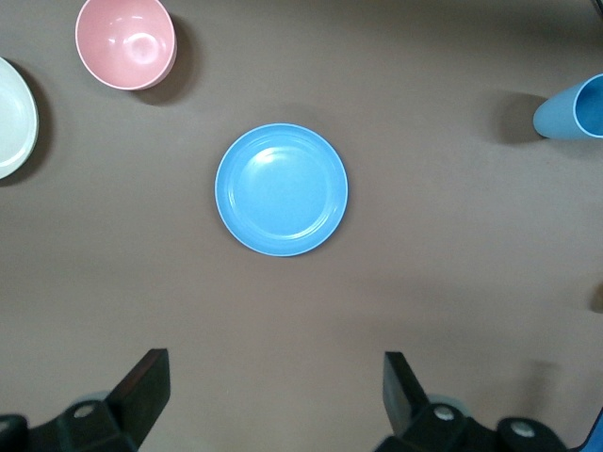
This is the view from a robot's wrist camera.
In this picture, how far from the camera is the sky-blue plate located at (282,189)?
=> 561 mm
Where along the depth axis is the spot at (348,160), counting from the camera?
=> 562 mm
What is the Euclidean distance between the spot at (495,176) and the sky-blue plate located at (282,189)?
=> 331 mm
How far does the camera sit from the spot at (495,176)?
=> 563 mm
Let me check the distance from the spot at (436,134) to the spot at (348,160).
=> 141 mm
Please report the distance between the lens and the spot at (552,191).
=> 565 mm
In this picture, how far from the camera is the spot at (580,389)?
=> 606 mm
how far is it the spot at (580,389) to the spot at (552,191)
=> 339 mm
